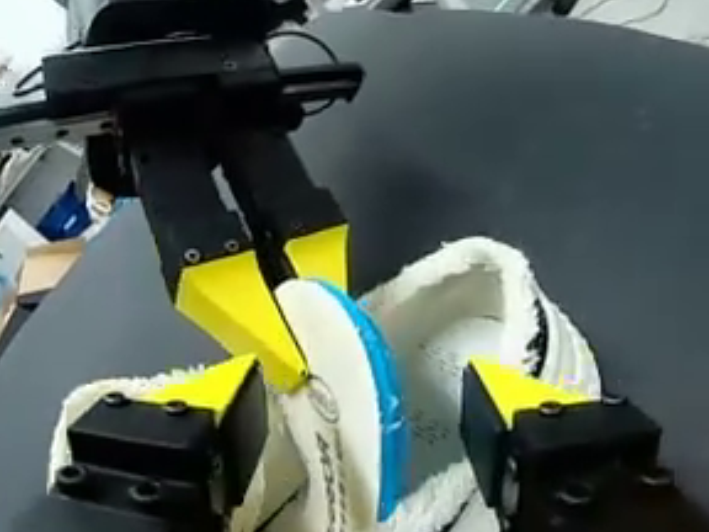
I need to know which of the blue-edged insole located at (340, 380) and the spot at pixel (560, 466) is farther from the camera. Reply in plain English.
The more distant is the blue-edged insole located at (340, 380).

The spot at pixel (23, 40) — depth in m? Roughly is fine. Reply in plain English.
Around 3.44 m.

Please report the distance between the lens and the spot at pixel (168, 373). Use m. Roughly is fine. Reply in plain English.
It's about 0.31 m away.

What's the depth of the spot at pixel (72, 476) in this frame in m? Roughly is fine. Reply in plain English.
The depth is 0.07 m.

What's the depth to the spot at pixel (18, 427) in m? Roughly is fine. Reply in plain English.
Roughly 0.42 m from the viewpoint.

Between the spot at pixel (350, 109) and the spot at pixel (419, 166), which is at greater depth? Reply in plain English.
The spot at pixel (350, 109) sits farther back.

